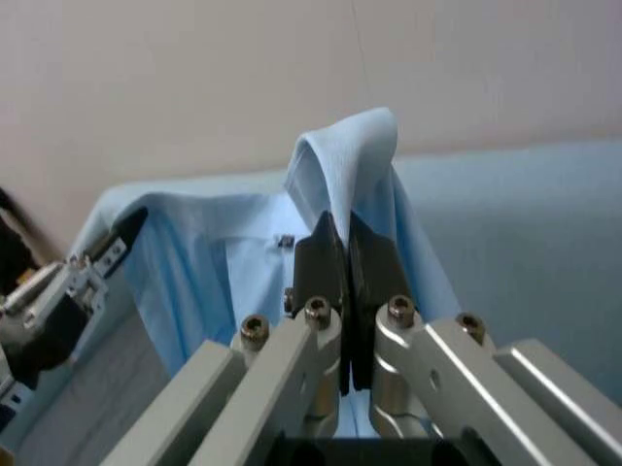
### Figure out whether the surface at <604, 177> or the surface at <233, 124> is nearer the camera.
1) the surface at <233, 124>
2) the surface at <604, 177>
2

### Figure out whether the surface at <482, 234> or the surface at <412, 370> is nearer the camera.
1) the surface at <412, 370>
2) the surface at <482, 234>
1

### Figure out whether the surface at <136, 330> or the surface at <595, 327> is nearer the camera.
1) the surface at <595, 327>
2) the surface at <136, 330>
1

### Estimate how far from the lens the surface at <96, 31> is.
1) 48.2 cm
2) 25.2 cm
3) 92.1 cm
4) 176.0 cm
3

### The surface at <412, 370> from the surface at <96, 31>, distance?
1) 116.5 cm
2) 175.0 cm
1

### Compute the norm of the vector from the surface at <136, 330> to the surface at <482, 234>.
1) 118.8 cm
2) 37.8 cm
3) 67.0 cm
1

